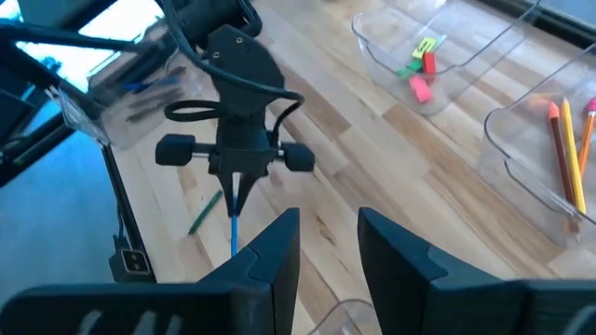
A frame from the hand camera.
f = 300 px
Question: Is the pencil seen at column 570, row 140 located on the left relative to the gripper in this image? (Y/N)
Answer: N

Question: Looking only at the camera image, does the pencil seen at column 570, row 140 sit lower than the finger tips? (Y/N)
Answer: N

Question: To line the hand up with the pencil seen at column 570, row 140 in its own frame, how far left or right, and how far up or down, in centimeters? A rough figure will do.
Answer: 33 right; 5 down

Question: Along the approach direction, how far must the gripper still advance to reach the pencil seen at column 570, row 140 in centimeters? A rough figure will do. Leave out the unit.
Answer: 28

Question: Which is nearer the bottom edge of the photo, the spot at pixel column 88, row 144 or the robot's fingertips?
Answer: the robot's fingertips

